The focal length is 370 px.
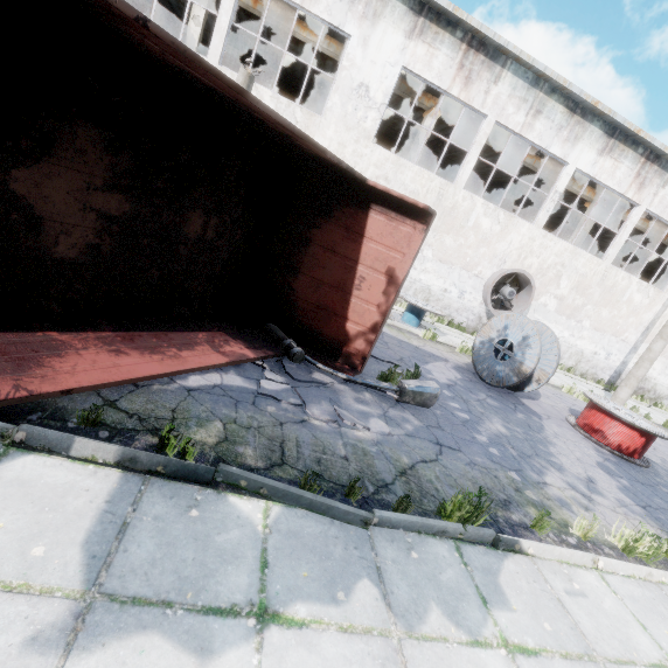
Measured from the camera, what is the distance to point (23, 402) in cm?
319

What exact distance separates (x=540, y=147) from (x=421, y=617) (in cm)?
1729

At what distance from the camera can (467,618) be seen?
2968 millimetres

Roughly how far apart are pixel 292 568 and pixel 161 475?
4.30 ft

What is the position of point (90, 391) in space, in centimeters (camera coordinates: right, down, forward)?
(-241, 58, 373)

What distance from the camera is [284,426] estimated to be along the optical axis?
177 inches

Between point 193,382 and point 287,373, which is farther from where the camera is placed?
point 287,373

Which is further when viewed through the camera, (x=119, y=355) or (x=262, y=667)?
(x=119, y=355)

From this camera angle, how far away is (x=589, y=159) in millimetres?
15260

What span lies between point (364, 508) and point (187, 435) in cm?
191

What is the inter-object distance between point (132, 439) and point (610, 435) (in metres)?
10.5

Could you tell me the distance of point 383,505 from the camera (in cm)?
386

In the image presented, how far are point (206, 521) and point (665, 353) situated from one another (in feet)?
80.2

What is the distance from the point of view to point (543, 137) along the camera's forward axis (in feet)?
48.4

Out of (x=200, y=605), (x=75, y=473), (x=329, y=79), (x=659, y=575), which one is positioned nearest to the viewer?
(x=200, y=605)

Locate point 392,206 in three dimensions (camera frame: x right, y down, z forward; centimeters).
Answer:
(96, -206, 611)

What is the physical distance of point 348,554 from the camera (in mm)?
3106

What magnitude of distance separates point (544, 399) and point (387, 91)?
38.8ft

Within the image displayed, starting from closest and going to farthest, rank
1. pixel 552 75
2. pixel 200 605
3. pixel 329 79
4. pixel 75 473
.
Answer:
1. pixel 200 605
2. pixel 75 473
3. pixel 552 75
4. pixel 329 79

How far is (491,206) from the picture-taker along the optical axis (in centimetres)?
1542

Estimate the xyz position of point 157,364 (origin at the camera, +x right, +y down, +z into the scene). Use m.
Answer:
(-2.07, 0.37, 4.40)

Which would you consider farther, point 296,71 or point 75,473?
point 296,71

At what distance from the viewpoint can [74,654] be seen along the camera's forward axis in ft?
6.14
